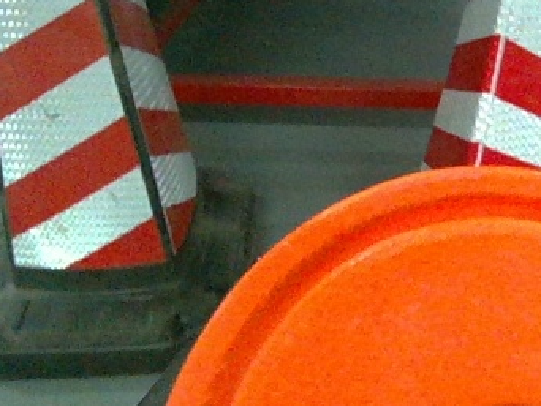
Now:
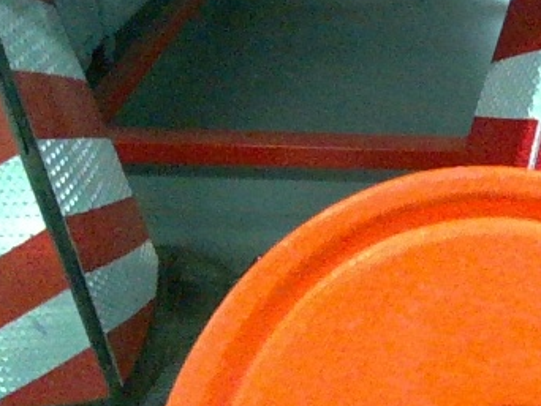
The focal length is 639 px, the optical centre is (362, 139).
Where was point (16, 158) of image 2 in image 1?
[105, 58]
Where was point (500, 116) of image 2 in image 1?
[471, 39]
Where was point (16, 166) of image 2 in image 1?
[105, 64]
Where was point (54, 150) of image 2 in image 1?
[131, 56]
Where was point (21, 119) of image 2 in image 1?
[110, 27]
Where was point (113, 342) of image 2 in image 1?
[169, 216]
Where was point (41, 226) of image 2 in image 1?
[121, 114]
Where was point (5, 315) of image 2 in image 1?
[89, 187]
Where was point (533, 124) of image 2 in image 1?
[497, 38]
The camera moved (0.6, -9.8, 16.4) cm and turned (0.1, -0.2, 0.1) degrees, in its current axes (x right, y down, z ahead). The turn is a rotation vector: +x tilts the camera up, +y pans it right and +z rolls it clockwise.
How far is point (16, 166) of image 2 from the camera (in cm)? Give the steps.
Match in image 1: (105, 64)
Lens distortion: small
Without the rotation = (105, 64) rotated by (-0.1, 0.2, -0.1) degrees = (108, 66)
Disparity in y = 66 - 166 = -100 px
Pixels from centre = 66 - 139 = -73 px
Depth = (focal length × move down - pixels from centre × move ahead) / disparity = (639 × (-9.8) - (-73) × 16.4) / (-100) = (-6262.2 - (-1197.2)) / (-100) = -5065 / (-100) = 50.6 cm
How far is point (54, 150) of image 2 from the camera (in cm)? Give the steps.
Match in image 1: (131, 56)
Lens distortion: small
Without the rotation = (131, 56) rotated by (-0.1, 0.2, -0.1) degrees = (133, 58)
Disparity in y = 58 - 150 = -92 px
Pixels from centre = 58 - 139 = -81 px
Depth = (focal length × move down - pixels from centre × move ahead) / disparity = (639 × (-9.8) - (-81) × 16.4) / (-92) = (-6262.2 - (-1328.4)) / (-92) = -4933.8 / (-92) = 53.6 cm
